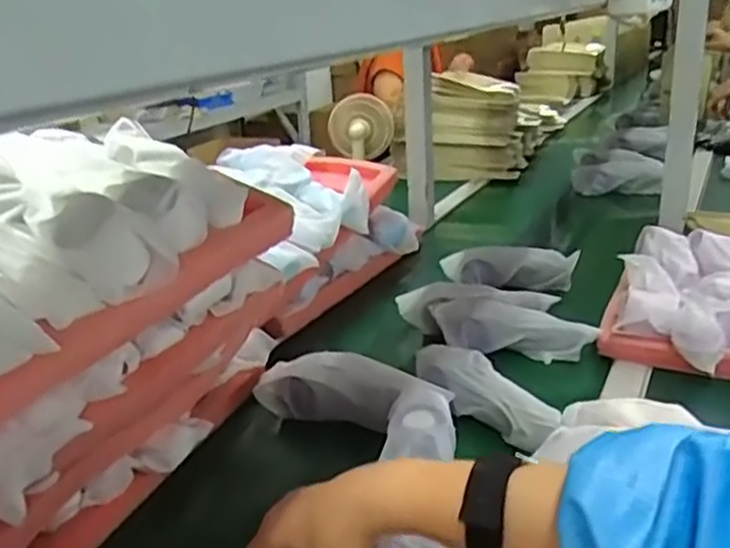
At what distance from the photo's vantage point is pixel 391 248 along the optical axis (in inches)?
45.71

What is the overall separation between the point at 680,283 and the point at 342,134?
0.915 m

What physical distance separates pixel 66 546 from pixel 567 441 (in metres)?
0.411

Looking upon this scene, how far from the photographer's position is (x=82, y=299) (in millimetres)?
530

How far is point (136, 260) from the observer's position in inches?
21.75

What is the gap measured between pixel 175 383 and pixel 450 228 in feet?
4.220

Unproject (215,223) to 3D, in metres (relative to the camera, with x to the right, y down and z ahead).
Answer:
(-0.130, -0.044, 0.630)

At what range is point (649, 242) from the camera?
0.999m

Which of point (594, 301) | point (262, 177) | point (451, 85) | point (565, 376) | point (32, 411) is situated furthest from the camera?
point (451, 85)

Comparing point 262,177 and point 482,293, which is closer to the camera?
point 482,293

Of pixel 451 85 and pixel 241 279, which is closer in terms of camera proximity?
pixel 241 279

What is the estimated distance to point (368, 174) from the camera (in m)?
1.151

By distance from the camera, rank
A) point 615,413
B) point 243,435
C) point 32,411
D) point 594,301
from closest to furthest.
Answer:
point 32,411, point 615,413, point 243,435, point 594,301

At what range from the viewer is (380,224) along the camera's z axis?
1.145 m

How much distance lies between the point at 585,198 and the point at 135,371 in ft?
3.894

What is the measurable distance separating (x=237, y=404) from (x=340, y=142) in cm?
98.9

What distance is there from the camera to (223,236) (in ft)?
2.086

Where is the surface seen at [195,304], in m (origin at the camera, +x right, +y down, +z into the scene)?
(-0.152, 0.027, 0.647)

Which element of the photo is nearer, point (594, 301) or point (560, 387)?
point (560, 387)

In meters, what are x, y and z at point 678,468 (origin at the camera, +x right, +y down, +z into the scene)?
(0.146, 0.091, 0.339)

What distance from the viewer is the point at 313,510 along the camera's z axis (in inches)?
17.71

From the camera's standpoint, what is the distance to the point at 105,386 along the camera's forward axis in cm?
55.3

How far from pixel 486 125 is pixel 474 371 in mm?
1010
